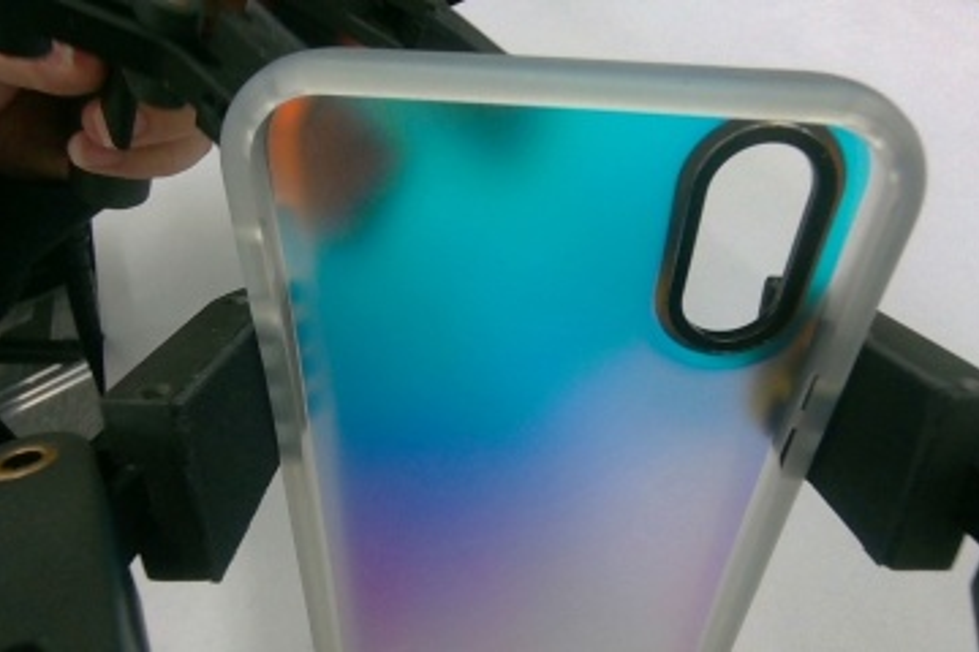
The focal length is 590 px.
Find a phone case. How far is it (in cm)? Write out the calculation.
Pixel: (550, 441)
Edges: (262, 350), (857, 350)
Size in pixels = 857 - 262 = 595 px
Actual size: about 7.2 cm
Depth = focal length * actual size / size in pixels = 590 * 7.2 / 595 = 7.1 cm
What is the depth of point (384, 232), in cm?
6.4
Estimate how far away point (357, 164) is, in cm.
6.0
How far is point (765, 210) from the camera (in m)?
0.265
